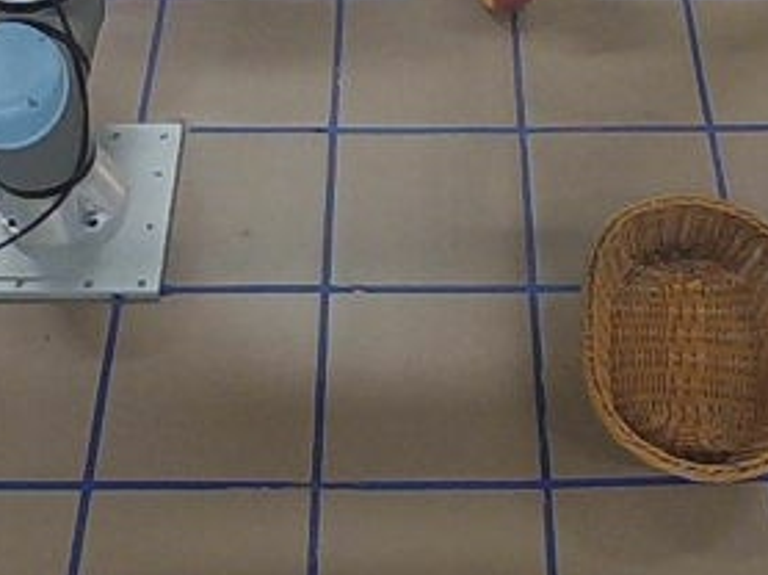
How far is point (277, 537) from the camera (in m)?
1.035
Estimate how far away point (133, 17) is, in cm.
139.7
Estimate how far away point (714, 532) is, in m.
1.036
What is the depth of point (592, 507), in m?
1.051
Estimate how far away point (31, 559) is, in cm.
102.8
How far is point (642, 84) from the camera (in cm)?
134.3
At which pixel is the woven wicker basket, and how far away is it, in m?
(703, 338), 1.126 m
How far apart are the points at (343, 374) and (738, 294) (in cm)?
45.5
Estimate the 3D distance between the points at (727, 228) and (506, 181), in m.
0.273
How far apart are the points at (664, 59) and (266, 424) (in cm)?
72.2
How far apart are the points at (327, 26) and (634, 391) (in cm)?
67.3
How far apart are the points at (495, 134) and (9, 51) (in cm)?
57.7
